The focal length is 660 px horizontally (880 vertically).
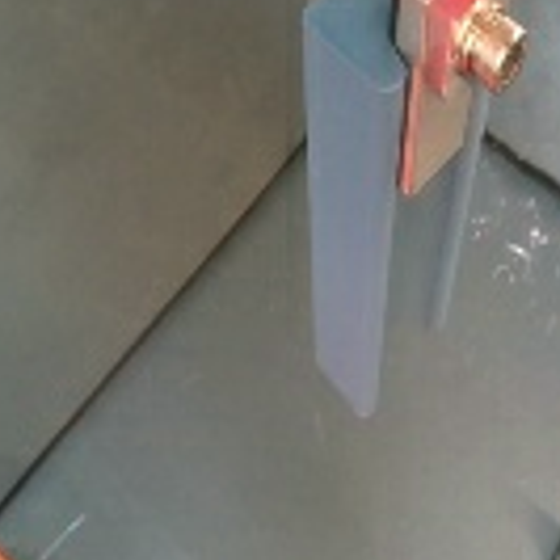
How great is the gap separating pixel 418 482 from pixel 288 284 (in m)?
0.10

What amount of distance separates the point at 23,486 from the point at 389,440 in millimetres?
171

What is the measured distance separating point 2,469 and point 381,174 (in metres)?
0.23

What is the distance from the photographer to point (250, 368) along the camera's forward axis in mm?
338

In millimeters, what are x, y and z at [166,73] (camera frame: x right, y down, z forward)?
(-57, -79, 338)

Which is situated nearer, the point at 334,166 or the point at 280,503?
the point at 334,166

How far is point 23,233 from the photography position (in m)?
0.30

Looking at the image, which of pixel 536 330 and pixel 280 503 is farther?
pixel 536 330

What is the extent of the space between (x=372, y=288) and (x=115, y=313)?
0.646 feet

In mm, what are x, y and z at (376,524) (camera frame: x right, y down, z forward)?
(45, 84, 304)

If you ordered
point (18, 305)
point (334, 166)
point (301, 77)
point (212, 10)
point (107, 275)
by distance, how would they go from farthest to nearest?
point (301, 77), point (212, 10), point (107, 275), point (18, 305), point (334, 166)

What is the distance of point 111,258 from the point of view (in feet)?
1.07

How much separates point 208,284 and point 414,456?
128mm

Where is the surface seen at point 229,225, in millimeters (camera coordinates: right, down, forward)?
(-27, -23, 364)

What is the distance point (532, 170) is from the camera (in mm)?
388

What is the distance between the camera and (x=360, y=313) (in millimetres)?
172

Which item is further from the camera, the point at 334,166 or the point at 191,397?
the point at 191,397

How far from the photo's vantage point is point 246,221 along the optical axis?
37.5 centimetres

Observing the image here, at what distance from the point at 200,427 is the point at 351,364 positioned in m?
0.15

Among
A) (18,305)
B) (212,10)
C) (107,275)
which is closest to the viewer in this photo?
(18,305)

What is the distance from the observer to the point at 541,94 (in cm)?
37.4

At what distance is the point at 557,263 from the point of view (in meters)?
0.36

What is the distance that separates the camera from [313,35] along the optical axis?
13.0 centimetres
